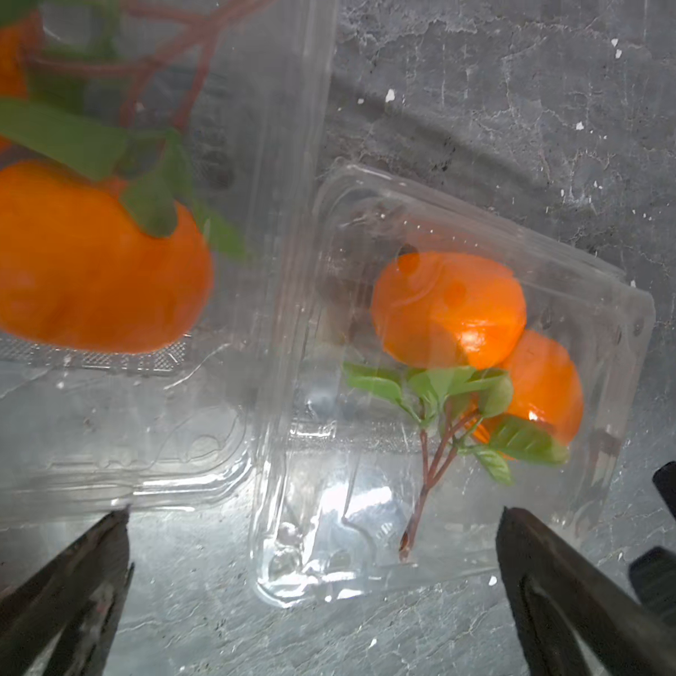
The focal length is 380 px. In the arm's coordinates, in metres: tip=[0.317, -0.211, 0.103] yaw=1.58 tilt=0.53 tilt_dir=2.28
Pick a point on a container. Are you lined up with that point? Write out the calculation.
Container: at (342, 468)
Where the gripper would land: (237, 413)
Gap right in the image ≈ 0.056 m
Gap up in the image ≈ -0.038 m
Image right, in the arm's axes = (cos(yaw), sin(yaw)) = (cos(1.58), sin(1.58)) = (-0.009, 1.000)
Image up, in the arm's axes = (-sin(yaw), cos(yaw)) = (-1.000, -0.009)
Move = gap right × image right + gap up × image up = 0.056 × (-0.009, 1.000) + (-0.038) × (-1.000, -0.009) = (0.037, 0.056) m
Target = tip + move = (0.317, -0.211) + (0.037, 0.056) = (0.354, -0.155) m
Distance to move = √(0.037² + 0.056²) = 0.067 m
Lined up (within 0.02 m)? 0.067 ≥ 0.02, so no
